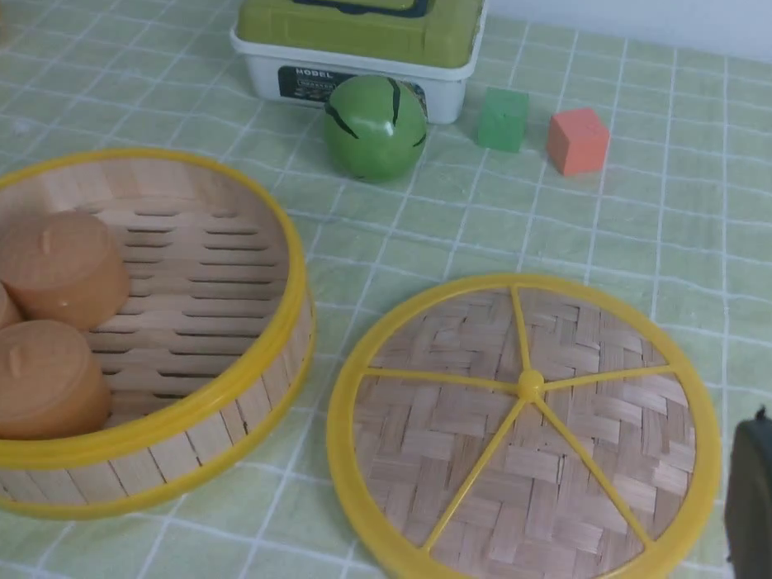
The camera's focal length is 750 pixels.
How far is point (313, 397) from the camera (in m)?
0.451
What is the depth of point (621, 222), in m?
0.562
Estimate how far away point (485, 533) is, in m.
0.364
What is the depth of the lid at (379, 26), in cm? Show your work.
Real size: about 18.4 cm
Opposite edges: (237, 26), (477, 26)
Size in the image = 477 - 237 = 240 px
Depth = focal length * real size / size in the image = 750 * 18.4 / 240 = 57.5 cm
